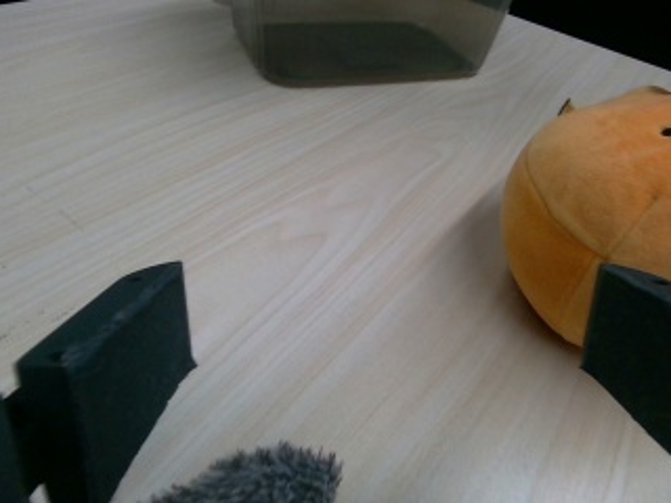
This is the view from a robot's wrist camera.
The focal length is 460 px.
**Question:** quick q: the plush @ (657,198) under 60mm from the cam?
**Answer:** no

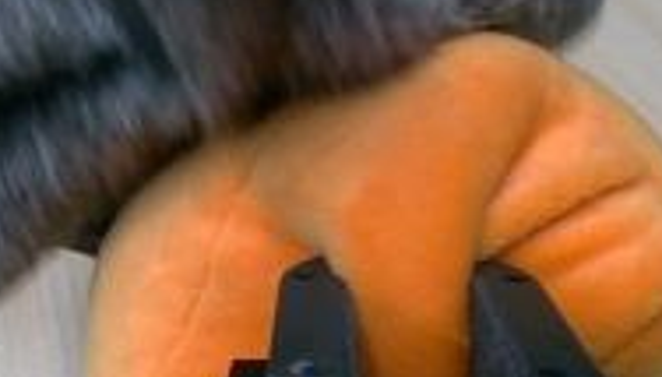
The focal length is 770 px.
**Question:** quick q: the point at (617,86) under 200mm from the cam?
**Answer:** no

